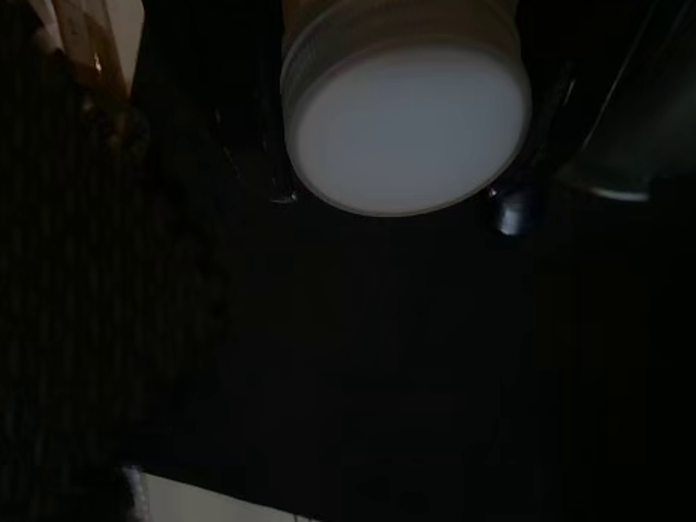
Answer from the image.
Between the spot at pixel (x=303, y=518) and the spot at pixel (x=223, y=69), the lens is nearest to the spot at pixel (x=223, y=69).
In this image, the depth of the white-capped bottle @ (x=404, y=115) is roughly 7.3 cm.
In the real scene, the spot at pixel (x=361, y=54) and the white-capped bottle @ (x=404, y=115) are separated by 1.0 cm, point to point.
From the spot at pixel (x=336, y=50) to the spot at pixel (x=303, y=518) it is 71.3 cm.
